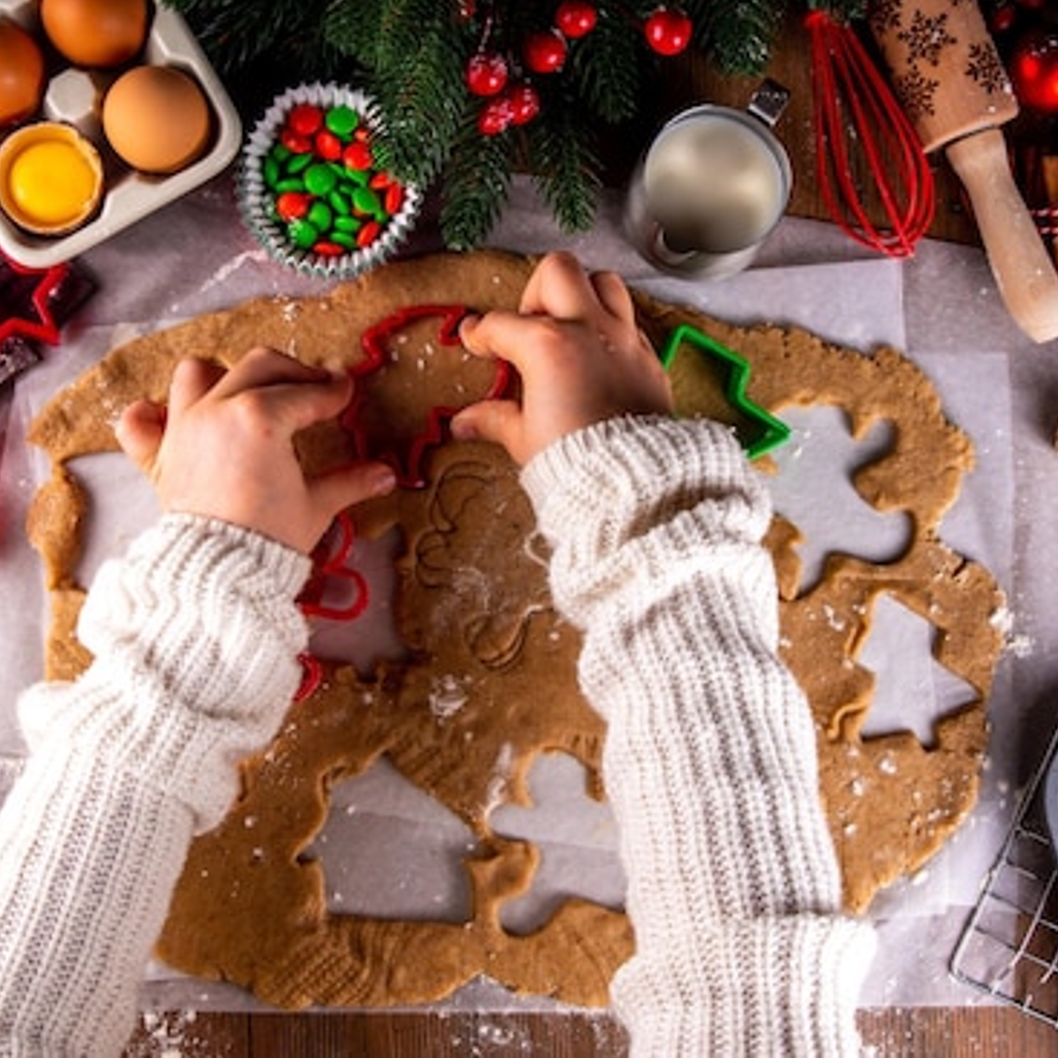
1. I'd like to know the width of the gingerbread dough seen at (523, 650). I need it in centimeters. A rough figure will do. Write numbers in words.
Forty centimetres.
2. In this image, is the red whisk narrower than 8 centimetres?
Yep.
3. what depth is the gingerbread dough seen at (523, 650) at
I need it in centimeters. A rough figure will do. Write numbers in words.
Eighty centimetres.
